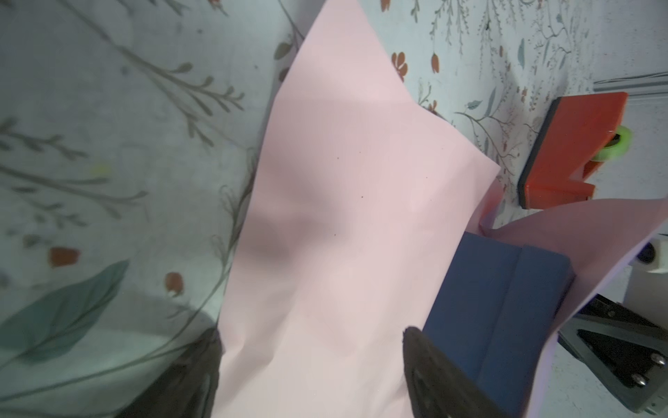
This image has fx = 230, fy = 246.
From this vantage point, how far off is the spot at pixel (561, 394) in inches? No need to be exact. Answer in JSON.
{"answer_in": 22}
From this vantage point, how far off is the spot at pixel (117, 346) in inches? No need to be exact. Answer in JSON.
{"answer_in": 3}
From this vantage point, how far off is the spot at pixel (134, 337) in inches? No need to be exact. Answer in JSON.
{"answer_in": 3}
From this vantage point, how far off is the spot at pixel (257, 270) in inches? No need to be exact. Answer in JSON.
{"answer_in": 4}
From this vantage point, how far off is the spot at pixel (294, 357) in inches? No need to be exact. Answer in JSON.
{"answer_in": 5}
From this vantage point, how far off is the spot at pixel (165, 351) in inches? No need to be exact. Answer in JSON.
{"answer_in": 3}
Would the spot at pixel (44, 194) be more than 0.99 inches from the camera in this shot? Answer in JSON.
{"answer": true}
